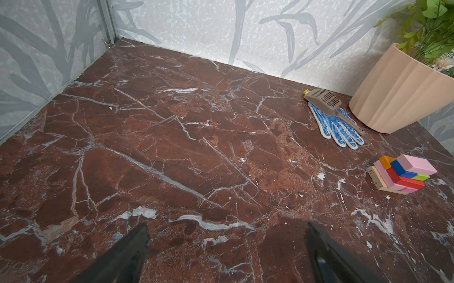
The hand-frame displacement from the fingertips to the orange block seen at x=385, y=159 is 36 cm right, 11 cm down and 24 cm forward.
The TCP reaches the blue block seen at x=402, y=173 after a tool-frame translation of 36 cm right, 11 cm down and 19 cm forward.
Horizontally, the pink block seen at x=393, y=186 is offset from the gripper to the right.
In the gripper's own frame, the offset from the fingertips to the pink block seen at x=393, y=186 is 36 cm right, 14 cm down and 19 cm forward.
